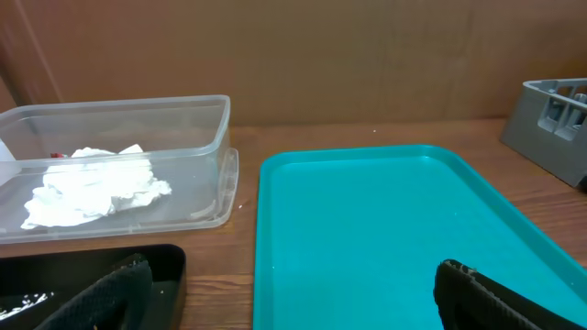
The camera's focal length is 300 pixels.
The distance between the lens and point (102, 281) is 7 cm.
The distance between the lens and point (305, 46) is 54 cm.
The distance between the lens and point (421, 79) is 57 cm.
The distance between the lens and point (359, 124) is 61 cm.
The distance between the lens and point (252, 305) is 26 cm.
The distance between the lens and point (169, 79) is 56 cm.
